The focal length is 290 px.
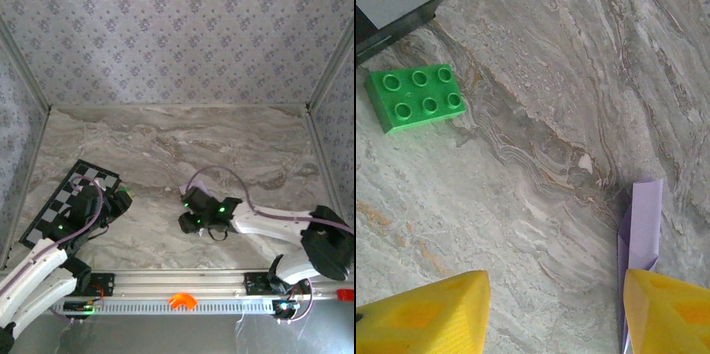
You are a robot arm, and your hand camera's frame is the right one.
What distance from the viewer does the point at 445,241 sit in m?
0.200

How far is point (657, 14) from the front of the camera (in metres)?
0.408

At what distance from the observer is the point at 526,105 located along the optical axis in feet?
0.821

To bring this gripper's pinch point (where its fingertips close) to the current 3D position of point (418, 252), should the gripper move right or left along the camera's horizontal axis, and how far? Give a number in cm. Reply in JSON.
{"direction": "left", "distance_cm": 8.1}

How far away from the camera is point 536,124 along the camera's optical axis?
0.255 m

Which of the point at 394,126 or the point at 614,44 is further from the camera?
the point at 614,44

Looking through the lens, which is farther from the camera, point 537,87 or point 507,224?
point 537,87

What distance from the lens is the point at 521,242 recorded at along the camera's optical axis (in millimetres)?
238

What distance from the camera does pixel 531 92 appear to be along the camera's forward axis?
25.4cm

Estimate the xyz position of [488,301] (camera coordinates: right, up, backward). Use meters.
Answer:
(-0.014, -0.040, -0.094)

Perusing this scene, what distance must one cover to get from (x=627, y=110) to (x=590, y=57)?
0.079m

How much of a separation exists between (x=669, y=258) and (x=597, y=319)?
6.22 inches

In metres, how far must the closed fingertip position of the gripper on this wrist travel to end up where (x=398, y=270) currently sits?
0.128

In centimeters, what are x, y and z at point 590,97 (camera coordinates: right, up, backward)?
(6.1, 8.4, -30.2)

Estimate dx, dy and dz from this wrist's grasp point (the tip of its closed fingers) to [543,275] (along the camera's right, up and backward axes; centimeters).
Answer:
(0.2, -5.0, -15.7)

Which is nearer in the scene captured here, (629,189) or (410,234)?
(410,234)

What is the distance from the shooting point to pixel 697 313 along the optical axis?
0.068m

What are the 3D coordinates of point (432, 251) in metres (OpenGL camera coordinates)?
(-0.066, -0.049, -0.194)

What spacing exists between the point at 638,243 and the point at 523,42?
0.812 feet

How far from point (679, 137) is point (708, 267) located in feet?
0.739

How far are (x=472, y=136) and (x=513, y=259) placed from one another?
10.2 centimetres

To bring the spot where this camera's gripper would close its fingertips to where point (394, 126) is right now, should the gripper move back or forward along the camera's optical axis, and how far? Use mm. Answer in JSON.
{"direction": "forward", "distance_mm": 75}

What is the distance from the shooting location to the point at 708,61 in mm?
521

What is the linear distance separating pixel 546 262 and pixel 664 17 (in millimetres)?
404

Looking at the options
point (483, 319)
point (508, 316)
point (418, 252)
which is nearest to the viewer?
point (483, 319)

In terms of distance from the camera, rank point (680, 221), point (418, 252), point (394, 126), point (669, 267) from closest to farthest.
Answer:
point (394, 126) < point (418, 252) < point (669, 267) < point (680, 221)

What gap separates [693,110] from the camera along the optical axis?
1.520ft
